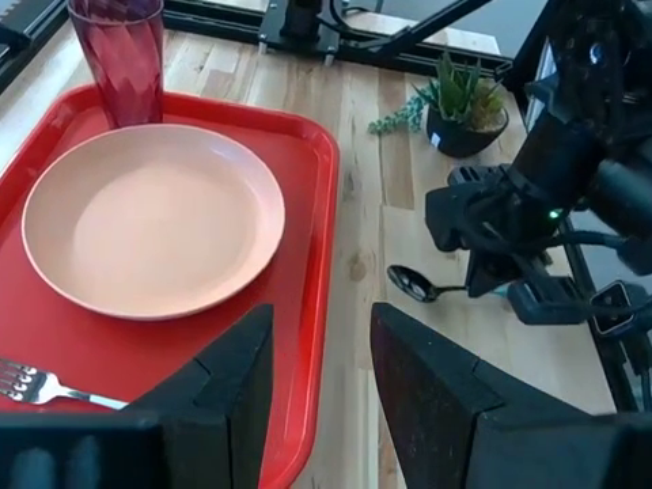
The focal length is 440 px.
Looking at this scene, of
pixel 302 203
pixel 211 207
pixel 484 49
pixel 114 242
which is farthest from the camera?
pixel 484 49

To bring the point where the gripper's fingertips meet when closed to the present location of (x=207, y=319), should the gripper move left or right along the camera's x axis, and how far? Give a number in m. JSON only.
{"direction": "left", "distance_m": 0.112}

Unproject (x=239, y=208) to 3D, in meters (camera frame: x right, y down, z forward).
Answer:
(-0.096, -0.040, 0.480)

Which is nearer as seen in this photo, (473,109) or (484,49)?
(473,109)

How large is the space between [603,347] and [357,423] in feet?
0.89

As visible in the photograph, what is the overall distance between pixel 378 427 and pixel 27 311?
1.068 ft

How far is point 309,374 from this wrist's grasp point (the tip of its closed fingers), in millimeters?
279

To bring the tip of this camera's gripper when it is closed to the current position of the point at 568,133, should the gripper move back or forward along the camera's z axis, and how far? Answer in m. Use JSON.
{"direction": "forward", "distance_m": 0.202}

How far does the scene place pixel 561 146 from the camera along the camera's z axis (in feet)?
1.04

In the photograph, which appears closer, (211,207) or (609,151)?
(609,151)

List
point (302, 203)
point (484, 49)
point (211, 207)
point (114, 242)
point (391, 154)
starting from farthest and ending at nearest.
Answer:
point (484, 49), point (391, 154), point (302, 203), point (211, 207), point (114, 242)

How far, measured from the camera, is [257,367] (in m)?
0.07

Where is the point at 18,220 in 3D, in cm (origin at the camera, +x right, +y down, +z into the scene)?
(-31.5, -2.4, 42.2)

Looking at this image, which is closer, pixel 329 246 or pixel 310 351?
pixel 310 351

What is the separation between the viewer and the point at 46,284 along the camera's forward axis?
38.9 cm

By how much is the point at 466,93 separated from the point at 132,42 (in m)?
0.38

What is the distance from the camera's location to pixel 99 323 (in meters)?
0.38

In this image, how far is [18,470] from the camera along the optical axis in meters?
0.03

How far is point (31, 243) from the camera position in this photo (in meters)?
0.37

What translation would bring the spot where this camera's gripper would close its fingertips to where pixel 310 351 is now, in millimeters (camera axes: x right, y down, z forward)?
(-15, 74, 276)

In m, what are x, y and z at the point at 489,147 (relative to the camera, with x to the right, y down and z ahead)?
(0.229, -0.137, 0.643)

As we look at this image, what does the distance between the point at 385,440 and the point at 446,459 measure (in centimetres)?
32.9

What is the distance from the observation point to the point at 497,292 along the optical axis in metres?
0.48

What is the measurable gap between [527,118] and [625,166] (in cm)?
43.9

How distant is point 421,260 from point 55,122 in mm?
457

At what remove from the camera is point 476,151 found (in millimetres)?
600

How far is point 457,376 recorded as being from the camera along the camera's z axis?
0.07m
